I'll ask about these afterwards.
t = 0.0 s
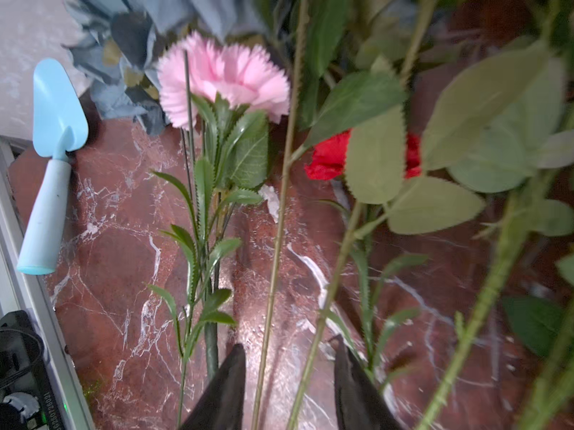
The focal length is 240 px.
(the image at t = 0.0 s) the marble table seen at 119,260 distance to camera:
22.5 cm
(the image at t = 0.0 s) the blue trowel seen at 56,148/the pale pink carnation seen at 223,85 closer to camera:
The pale pink carnation
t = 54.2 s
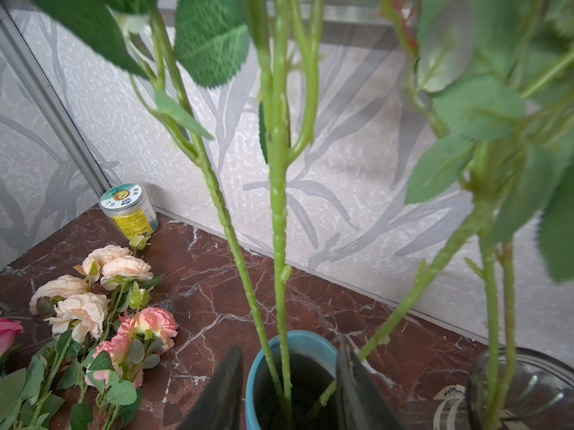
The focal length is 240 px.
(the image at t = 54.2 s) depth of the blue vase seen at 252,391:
15.3 cm
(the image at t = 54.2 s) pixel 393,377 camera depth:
34.8 cm
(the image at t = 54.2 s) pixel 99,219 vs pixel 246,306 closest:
Pixel 246,306
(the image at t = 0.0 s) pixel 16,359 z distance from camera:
22.5 cm
